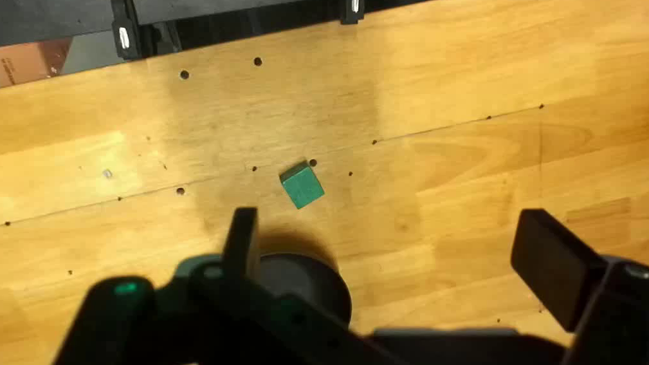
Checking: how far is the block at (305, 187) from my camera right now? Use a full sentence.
Looking through the camera, the block at (305, 187) is about 21.3 in away.
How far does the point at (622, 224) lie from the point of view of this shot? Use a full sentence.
From where the picture was taken, the point at (622, 224) is about 25.4 in away.
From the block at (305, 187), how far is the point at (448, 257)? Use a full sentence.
The block at (305, 187) and the point at (448, 257) sit about 8.6 in from each other.
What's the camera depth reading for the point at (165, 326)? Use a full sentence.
Seen from the camera, the point at (165, 326) lies at a depth of 4.2 in.
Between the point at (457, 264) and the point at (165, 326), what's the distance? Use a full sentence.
A string stretched from the point at (457, 264) to the point at (165, 326) would measure 22.1 in.
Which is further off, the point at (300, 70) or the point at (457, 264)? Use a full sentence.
For the point at (300, 70) versus the point at (457, 264), the deeper object is the point at (457, 264).
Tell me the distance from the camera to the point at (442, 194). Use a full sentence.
The camera is separated from the point at (442, 194) by 23.3 in.
